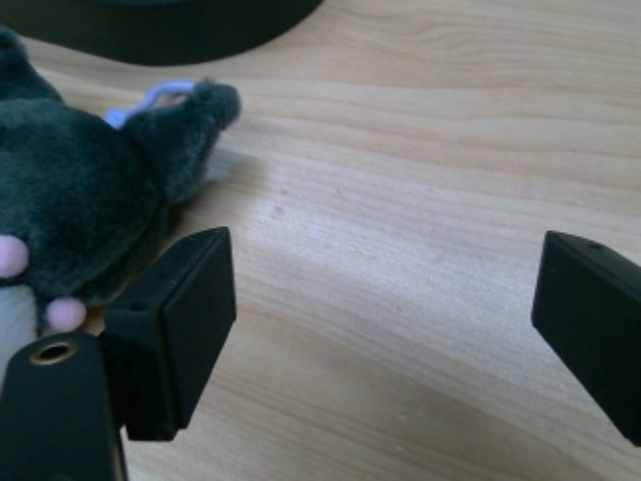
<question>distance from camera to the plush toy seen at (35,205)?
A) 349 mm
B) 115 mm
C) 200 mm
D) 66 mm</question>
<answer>B</answer>
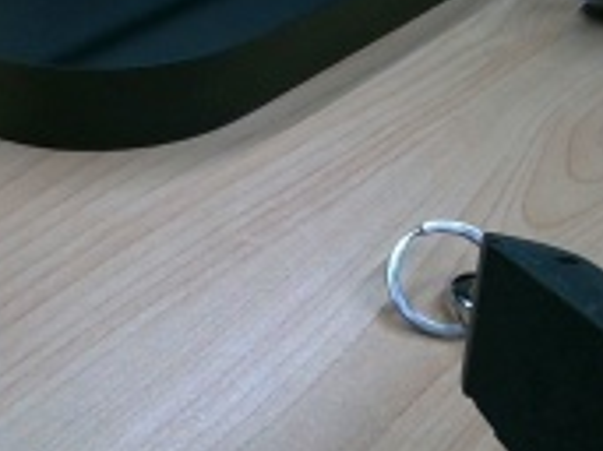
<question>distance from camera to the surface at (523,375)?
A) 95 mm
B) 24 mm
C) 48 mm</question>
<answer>A</answer>
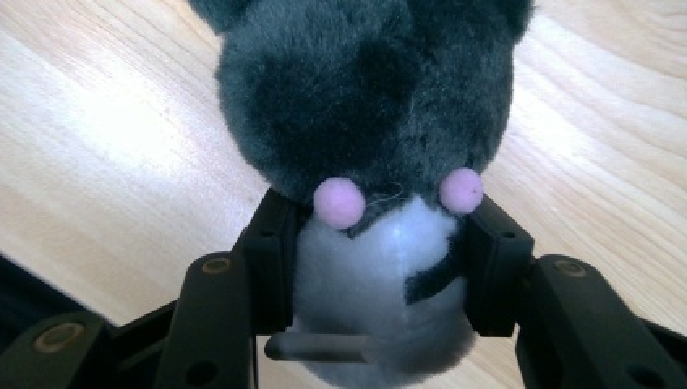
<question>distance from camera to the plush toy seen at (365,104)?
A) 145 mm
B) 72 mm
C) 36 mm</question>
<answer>B</answer>
